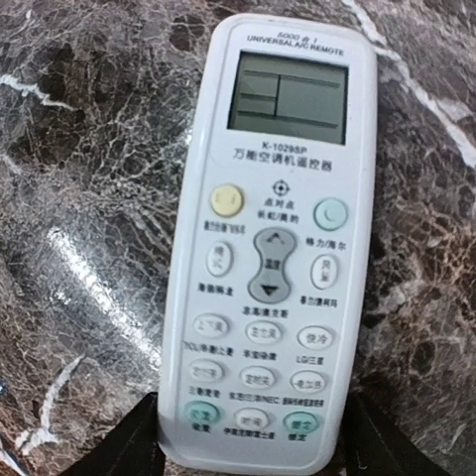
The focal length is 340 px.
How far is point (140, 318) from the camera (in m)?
0.107
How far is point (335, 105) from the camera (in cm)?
8.4
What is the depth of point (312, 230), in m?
0.080
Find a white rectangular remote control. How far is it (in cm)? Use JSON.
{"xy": [268, 270], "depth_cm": 8.0}
